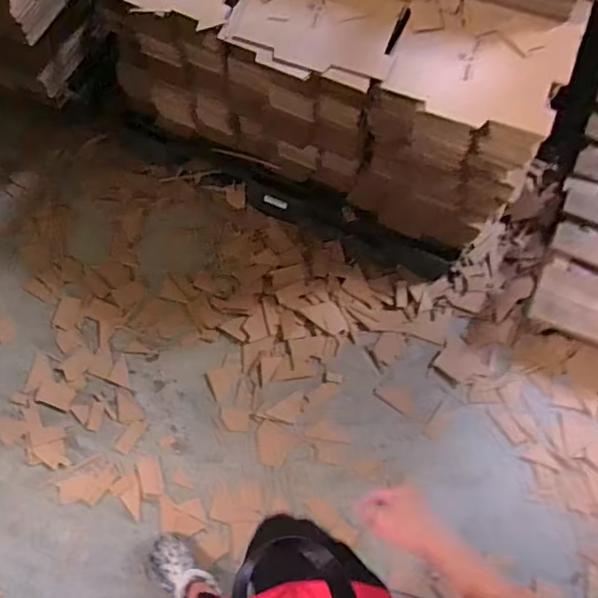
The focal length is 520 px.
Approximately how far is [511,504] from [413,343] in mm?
507

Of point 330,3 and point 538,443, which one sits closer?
point 330,3

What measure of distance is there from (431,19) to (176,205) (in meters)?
0.841

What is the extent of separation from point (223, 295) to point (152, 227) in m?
0.321

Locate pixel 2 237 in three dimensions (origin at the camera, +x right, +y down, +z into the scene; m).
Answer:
(-0.956, -0.199, 1.526)

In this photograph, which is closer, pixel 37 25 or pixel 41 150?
pixel 37 25

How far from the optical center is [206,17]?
1231 millimetres

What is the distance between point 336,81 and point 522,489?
119.6cm

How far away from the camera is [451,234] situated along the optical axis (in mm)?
1620

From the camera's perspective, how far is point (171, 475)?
1.365 m

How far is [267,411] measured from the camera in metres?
1.503

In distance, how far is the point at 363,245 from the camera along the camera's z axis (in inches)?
65.93

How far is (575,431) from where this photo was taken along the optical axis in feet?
5.402

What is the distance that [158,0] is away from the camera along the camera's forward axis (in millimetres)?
1223

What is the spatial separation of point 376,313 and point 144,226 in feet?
2.545

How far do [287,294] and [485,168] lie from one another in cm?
61.4

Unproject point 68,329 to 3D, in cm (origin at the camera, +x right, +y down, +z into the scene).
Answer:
(-71.3, 9.4, 148.6)

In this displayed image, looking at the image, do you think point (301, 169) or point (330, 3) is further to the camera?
point (301, 169)

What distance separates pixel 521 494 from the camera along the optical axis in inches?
61.82

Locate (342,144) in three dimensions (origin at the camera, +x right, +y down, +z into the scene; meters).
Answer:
(0.098, -0.409, 1.468)

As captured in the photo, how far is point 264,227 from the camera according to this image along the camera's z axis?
5.559 ft
